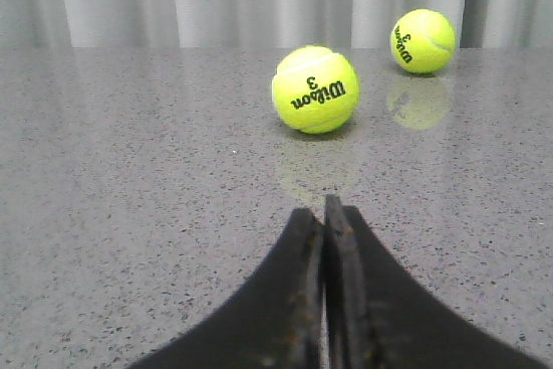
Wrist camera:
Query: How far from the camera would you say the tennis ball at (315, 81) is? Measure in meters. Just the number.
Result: 0.348
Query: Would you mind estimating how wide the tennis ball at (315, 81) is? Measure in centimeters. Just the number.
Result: 6.3
